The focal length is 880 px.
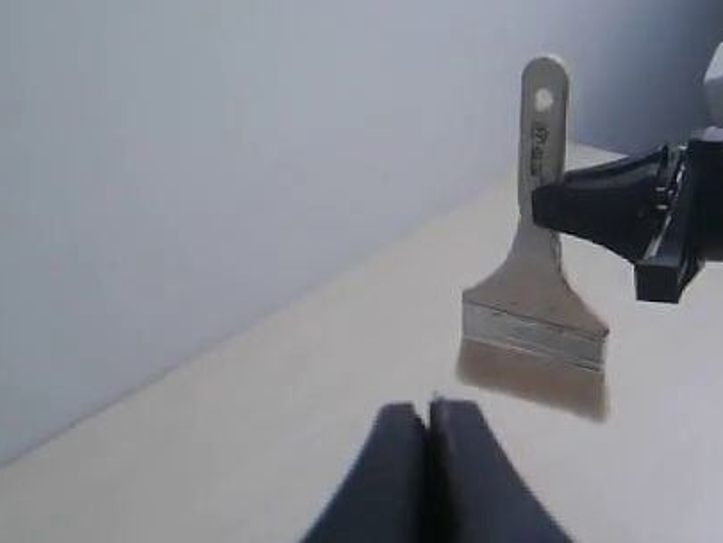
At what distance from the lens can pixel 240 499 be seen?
64.3cm

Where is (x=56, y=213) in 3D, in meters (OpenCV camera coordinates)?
(-0.220, -0.043, 0.654)

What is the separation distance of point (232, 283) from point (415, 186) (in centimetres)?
23.9

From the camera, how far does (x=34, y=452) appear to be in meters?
0.72

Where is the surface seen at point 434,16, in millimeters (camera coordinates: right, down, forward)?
(72, -252, 857)

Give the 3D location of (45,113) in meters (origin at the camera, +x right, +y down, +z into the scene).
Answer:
(-0.216, -0.109, 0.619)

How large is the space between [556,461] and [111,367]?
0.37 m

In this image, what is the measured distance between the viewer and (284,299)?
0.85 meters

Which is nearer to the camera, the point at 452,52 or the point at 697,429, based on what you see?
the point at 697,429

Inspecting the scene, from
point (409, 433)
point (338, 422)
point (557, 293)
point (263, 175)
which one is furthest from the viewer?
point (263, 175)

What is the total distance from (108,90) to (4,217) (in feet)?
0.37

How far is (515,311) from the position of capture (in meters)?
0.54

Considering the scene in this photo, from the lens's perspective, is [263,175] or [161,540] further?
[263,175]

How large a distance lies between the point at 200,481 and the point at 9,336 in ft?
0.57

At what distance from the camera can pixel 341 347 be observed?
787 mm

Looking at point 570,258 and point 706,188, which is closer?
point 706,188

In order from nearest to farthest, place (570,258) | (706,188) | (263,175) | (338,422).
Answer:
1. (706,188)
2. (338,422)
3. (263,175)
4. (570,258)

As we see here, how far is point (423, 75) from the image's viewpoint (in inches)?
34.51

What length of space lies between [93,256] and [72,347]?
76mm

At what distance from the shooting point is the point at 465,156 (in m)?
0.97

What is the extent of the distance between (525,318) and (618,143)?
0.74m

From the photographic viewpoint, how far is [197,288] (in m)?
0.77

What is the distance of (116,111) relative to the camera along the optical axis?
2.154 feet
